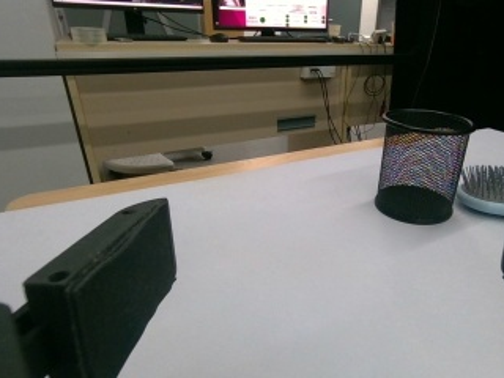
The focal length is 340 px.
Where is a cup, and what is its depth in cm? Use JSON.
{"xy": [427, 134], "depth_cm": 30.3}
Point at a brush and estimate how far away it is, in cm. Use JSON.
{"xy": [493, 185], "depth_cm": 37.7}
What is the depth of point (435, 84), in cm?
151.5
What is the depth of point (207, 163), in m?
2.142
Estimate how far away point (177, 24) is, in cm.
182.3
